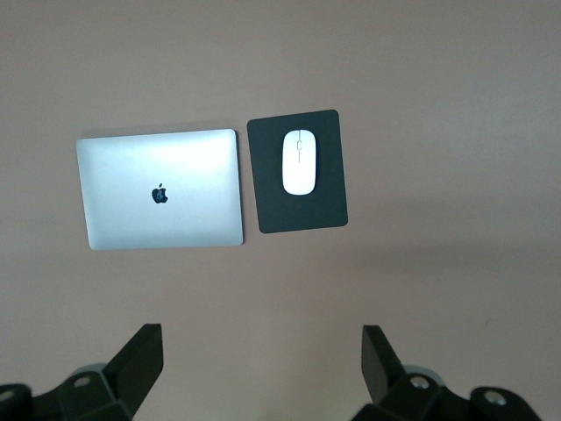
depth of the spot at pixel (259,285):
65 cm
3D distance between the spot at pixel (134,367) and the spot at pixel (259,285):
53 cm
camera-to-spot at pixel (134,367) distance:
12 cm
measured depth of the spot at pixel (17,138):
64 cm
